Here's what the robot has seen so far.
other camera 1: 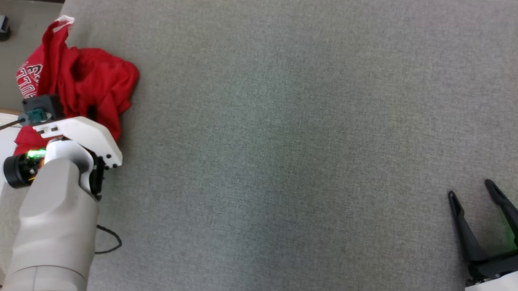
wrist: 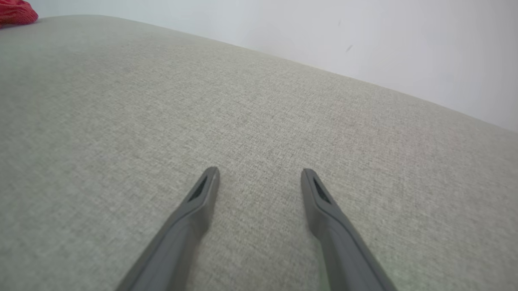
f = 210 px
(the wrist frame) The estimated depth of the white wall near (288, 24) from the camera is 0.439 m.
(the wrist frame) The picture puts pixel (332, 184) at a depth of 0.109 m.
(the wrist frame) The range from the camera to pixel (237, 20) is 0.489 m.
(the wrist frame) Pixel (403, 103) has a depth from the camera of 0.196 m.
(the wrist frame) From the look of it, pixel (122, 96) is 0.149 m from the camera.
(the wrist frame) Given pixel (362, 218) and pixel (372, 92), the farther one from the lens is pixel (372, 92).
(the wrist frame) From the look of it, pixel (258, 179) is 0.105 m from the camera.
